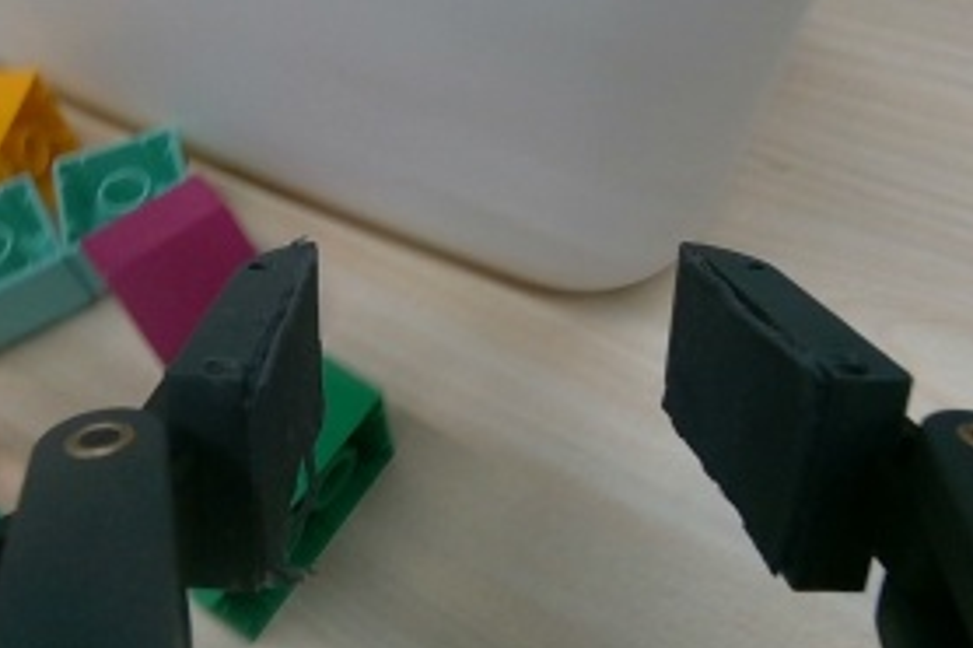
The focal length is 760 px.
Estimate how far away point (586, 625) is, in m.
0.146
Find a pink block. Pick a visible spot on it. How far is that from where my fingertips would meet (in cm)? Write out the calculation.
Where the fingertips would meet: pixel (489, 292), depth ≈ 11.2 cm
Pink block: pixel (176, 246), depth ≈ 16.7 cm
Ahead = object depth - fingertip depth = 16.7 - 11.2 = 5.5 cm
Right of the fingertips ≈ -6.4 cm
Down from the fingertips ≈ -0.7 cm
Straight-line distance = √(ahead² + right² + down²) = √(5.5² + (-6.4)² + (-0.7)²) = 8.5 cm
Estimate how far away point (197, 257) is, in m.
0.169
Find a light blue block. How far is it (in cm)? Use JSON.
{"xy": [5, 281], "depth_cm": 17.2}
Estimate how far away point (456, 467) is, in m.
0.166
